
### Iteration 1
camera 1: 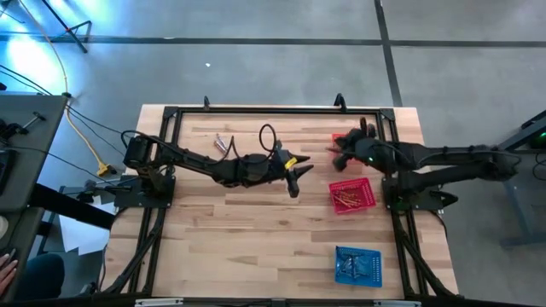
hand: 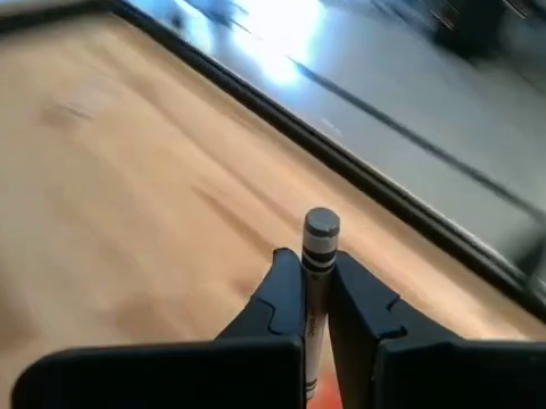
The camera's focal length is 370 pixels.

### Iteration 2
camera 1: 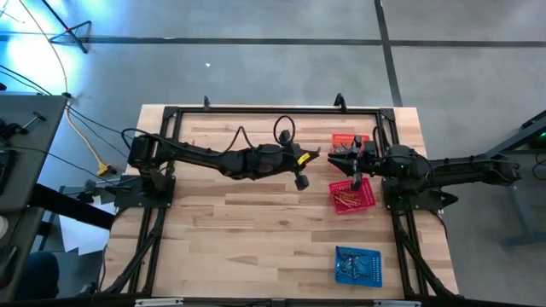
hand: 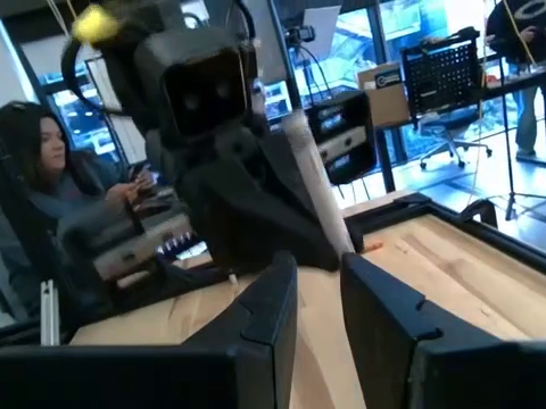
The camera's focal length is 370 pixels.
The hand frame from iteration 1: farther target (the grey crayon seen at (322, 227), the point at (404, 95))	point at (404, 95)
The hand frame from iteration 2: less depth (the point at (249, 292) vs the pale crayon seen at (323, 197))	point at (249, 292)
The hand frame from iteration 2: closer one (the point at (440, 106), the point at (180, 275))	point at (180, 275)
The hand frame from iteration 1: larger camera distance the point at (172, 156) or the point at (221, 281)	point at (172, 156)
